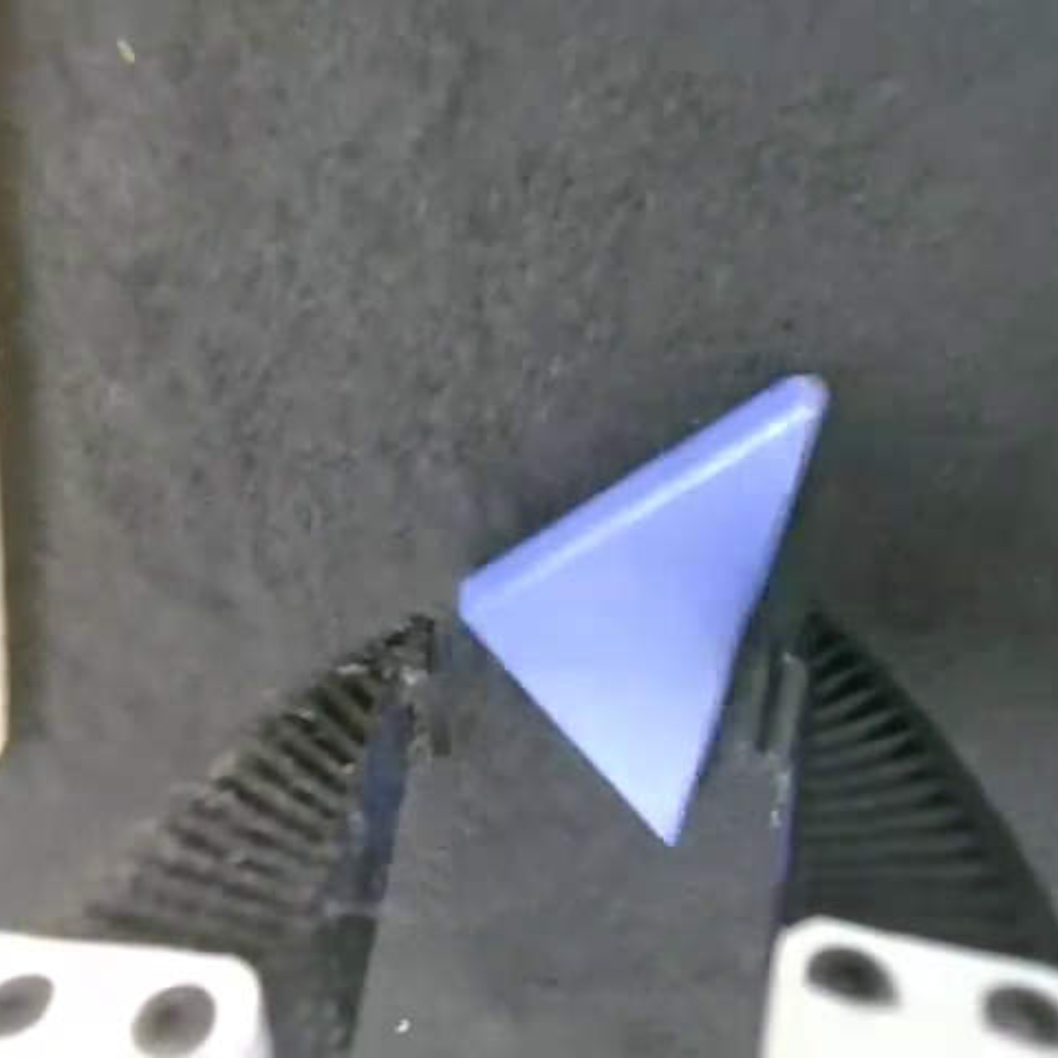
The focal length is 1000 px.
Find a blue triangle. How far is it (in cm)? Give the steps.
Location: (644, 583)
Edges: (530, 537), (753, 615)
Size in pixels = √((753 − 530)² + (615 − 537)²) = 236 px
Real size ≈ 2.8 cm
Distance from the camera = focal length × real size ÷ size in pixels = 1000 × 2.8 ÷ 236 = 11.9 cm
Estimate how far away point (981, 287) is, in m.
0.106
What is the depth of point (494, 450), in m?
0.118
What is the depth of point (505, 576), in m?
0.120
